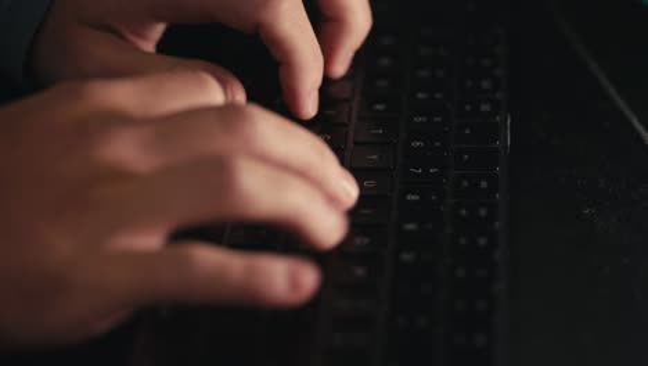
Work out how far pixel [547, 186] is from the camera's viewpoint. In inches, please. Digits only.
15.8
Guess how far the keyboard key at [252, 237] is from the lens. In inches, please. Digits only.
14.6
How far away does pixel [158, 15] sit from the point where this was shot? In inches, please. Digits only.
16.8
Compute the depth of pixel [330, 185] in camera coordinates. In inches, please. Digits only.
14.1
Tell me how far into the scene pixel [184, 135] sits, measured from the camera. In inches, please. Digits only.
13.6
